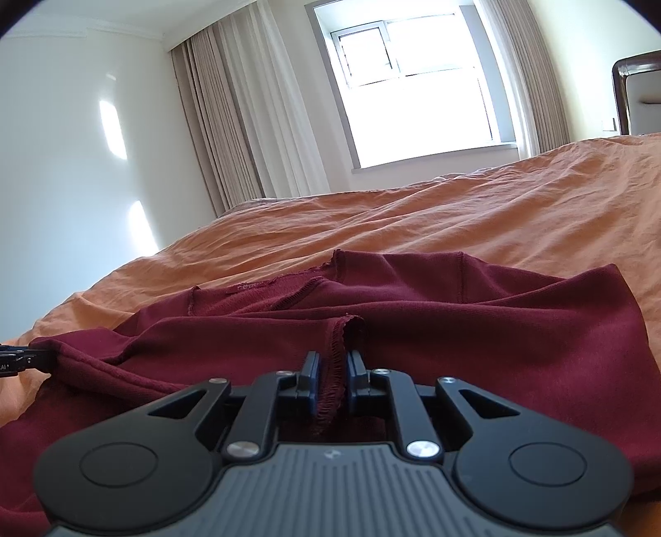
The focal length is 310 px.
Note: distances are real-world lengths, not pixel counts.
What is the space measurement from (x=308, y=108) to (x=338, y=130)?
1.099 feet

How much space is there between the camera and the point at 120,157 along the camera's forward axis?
165.5cm

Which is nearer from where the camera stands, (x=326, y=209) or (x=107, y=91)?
(x=326, y=209)

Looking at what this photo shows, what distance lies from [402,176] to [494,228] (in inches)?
91.63

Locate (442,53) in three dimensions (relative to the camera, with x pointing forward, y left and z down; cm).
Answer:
(229.6, -112.1, -241.2)

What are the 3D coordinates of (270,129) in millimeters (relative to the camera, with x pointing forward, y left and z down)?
(2336, 533, -1376)

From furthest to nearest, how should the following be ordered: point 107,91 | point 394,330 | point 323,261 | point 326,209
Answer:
point 107,91 → point 326,209 → point 323,261 → point 394,330

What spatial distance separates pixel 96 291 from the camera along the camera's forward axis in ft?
1.551

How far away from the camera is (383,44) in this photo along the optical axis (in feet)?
7.883

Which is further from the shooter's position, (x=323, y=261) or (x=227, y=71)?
(x=227, y=71)

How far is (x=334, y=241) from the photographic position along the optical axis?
37.7 centimetres

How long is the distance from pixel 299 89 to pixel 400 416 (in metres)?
2.767

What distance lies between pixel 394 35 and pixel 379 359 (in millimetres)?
3505

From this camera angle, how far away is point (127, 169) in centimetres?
172.1

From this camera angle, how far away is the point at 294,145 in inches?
92.27

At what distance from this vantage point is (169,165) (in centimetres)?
215.5

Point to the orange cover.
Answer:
(495, 215)

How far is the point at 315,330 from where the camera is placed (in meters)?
0.159
